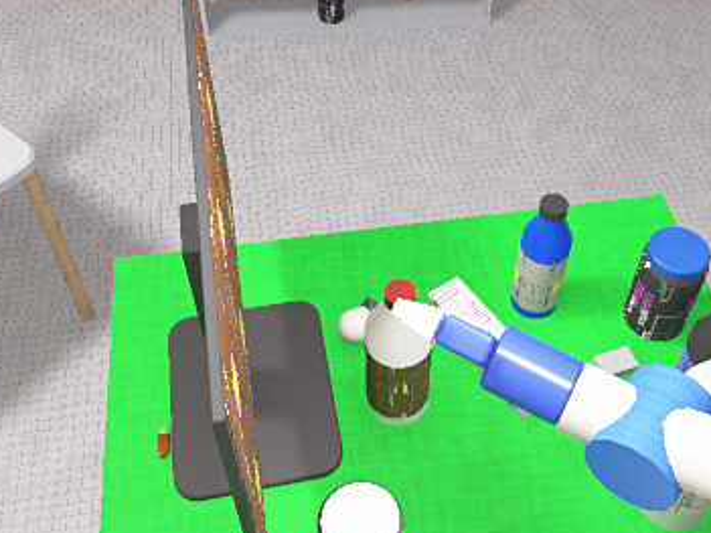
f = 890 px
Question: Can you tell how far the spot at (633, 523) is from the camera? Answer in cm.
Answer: 87.3 cm

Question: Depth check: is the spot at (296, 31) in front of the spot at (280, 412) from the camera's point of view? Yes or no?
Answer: no

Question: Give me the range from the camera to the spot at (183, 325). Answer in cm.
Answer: 102.3 cm

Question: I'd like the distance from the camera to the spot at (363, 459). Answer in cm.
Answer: 92.6 cm

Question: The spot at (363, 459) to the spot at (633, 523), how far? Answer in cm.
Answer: 27.6 cm

